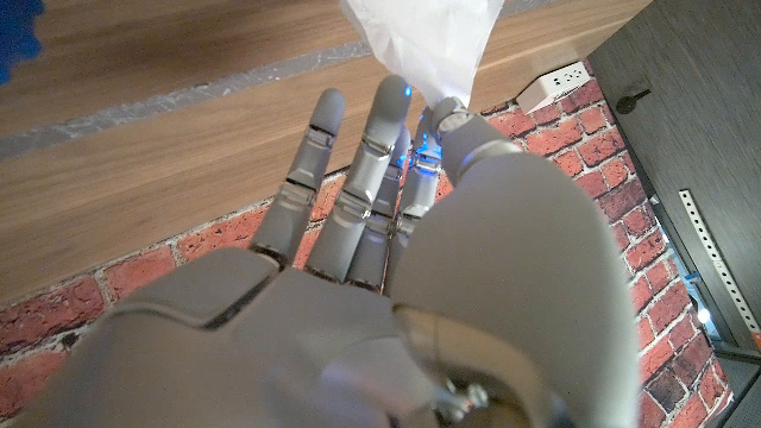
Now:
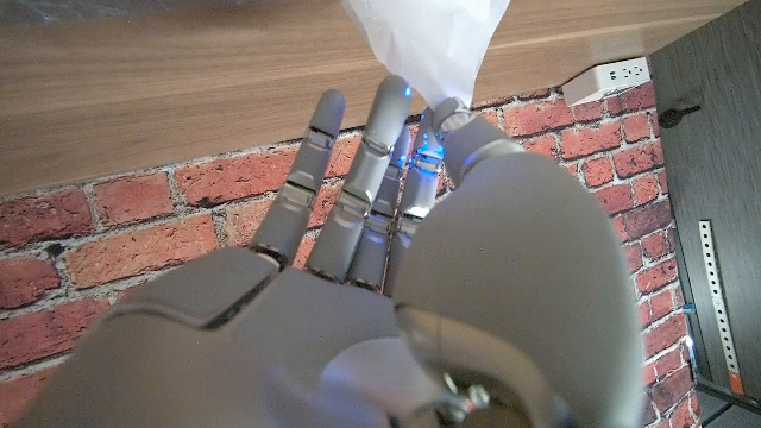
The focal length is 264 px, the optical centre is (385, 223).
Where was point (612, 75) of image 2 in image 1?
[556, 81]
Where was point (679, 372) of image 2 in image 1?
[694, 341]
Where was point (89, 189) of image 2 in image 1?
[100, 275]
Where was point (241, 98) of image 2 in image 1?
[233, 165]
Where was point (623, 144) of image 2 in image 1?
[585, 136]
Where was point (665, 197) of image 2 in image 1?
[634, 176]
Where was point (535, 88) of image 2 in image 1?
[494, 104]
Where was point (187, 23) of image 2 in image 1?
[185, 116]
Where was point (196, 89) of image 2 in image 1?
[194, 166]
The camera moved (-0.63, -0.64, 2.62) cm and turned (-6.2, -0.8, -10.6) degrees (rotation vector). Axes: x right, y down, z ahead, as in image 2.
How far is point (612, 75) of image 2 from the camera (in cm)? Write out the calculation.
Same point in image 1: (556, 81)
Lens distortion: small, but non-square pixels can throw off triangulation
Depth ≈ 49.9 cm
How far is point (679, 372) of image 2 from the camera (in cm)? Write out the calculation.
Same point in image 1: (694, 341)
Lens distortion: small, but non-square pixels can throw off triangulation
Depth ≈ 68.4 cm
